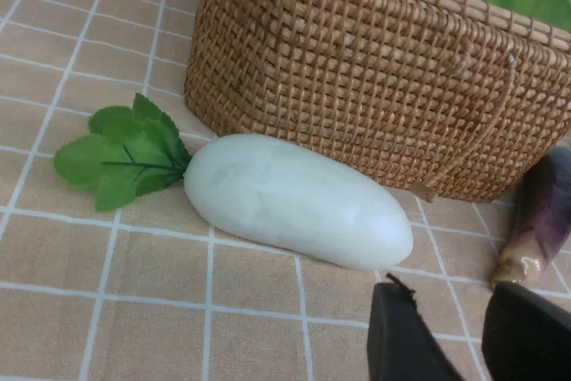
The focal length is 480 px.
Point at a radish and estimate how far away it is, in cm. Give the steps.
Pixel: (296, 201)
Edges: (71, 142), (406, 217)
Size in pixels = sqrt((406 - 71)^2 + (217 - 142)^2) = 343 px
Actual size: about 17.3 cm
Depth = focal length * actual size / size in pixels = 480 * 17.3 / 343 = 24.2 cm
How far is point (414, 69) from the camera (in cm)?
26.5
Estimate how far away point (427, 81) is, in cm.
27.2
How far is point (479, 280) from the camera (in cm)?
29.7
